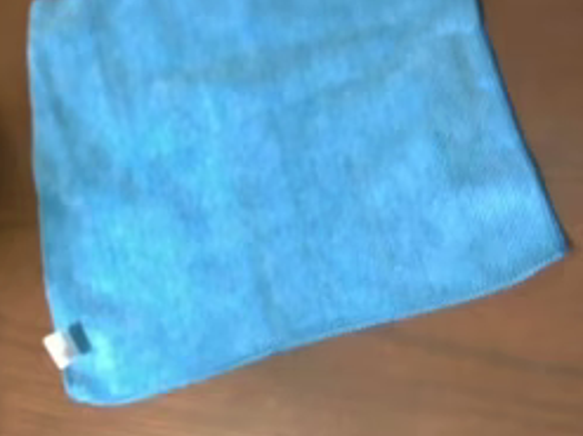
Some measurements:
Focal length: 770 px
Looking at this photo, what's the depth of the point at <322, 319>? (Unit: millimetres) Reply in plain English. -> The camera is separated from the point at <322, 319> by 432mm.
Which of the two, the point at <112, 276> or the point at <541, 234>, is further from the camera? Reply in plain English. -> For the point at <112, 276> versus the point at <541, 234>, the deeper object is the point at <112, 276>.
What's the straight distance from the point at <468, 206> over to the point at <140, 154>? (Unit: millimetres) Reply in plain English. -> Measured in 3D, the distance from the point at <468, 206> to the point at <140, 154> is 209mm.
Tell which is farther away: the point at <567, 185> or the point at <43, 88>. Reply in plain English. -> Of the two, the point at <567, 185> and the point at <43, 88>, the farther is the point at <43, 88>.
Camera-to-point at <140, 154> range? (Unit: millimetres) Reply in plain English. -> The range from the camera to the point at <140, 154> is 496mm.
